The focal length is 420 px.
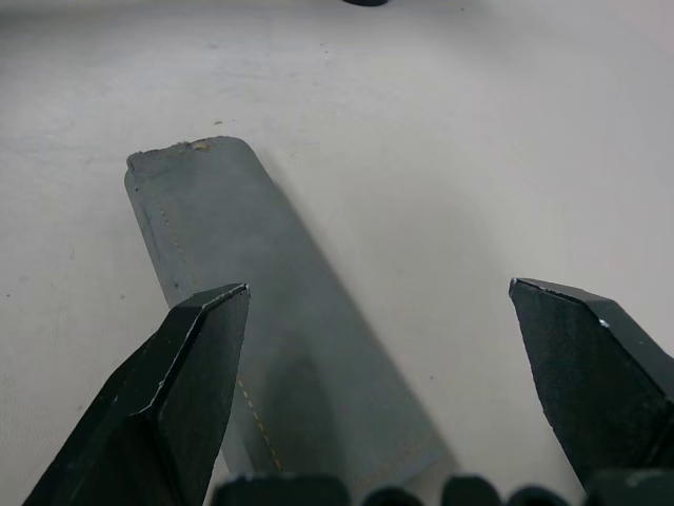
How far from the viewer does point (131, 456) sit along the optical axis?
52 mm

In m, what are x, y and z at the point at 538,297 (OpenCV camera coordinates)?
(0.041, 0.009, 0.081)

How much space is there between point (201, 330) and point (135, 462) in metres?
0.020

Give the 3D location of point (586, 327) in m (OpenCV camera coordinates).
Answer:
(0.042, 0.012, 0.067)

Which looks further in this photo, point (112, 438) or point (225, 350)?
point (225, 350)

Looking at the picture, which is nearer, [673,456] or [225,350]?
[673,456]

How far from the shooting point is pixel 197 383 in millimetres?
65

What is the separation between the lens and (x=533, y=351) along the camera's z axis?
8.3 centimetres

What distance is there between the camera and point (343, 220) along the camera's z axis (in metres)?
0.141

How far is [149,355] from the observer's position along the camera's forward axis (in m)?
0.061

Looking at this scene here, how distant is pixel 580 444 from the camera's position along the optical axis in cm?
6.9

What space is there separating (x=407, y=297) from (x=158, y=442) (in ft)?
0.264

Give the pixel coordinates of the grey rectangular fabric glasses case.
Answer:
(275, 337)

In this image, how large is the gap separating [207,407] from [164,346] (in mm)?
15

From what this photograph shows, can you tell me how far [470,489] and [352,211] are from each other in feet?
0.301

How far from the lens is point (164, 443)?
5.6 centimetres

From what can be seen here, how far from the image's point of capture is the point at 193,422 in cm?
6.4
